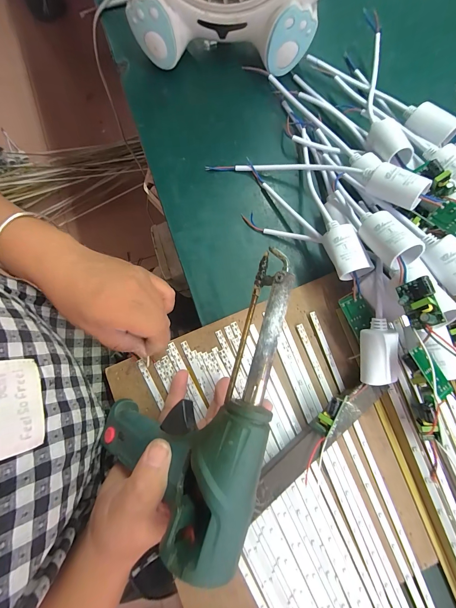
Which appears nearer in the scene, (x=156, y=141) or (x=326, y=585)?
(x=326, y=585)

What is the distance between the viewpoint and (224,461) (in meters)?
0.14

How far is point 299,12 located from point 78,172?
1049 mm

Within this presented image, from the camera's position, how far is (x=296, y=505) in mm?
231

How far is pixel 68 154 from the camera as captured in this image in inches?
41.45

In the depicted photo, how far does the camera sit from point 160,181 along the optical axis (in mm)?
292

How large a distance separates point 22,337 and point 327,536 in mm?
295

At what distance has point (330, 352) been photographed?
0.838 feet

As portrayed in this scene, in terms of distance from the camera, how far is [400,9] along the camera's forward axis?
0.34 meters

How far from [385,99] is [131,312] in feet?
1.13

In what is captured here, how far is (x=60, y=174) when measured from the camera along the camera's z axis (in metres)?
1.04

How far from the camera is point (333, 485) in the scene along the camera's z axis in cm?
23.6

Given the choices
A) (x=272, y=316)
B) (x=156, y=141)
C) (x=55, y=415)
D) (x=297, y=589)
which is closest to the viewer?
(x=272, y=316)

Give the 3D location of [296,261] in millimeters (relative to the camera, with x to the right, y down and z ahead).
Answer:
(72, -45, 279)

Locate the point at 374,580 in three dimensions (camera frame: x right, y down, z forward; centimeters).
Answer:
(12.3, 23.2, 22.2)

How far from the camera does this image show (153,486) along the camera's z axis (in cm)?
15.6

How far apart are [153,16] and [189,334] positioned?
0.32 metres

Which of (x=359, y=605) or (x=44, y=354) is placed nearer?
(x=44, y=354)

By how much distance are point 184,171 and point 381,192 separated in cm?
20.0

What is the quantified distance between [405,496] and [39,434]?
29.9 cm

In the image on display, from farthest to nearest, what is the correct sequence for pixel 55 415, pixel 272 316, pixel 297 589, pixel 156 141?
1. pixel 156 141
2. pixel 297 589
3. pixel 55 415
4. pixel 272 316

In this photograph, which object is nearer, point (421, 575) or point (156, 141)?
point (421, 575)

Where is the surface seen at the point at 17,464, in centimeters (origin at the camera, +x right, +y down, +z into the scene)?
(-12.8, 9.8, 16.1)
